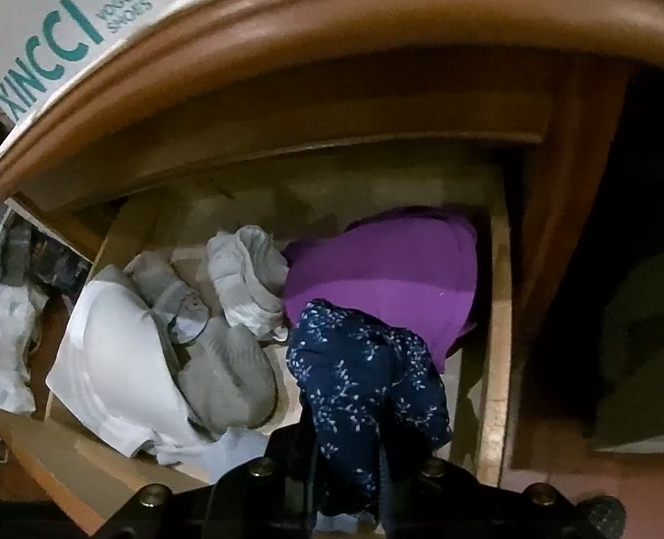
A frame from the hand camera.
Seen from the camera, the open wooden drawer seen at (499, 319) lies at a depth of 6 inches.
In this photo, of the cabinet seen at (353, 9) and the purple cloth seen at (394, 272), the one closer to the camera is the cabinet.
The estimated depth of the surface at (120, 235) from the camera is 13 inches.
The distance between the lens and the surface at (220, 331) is 10 inches.
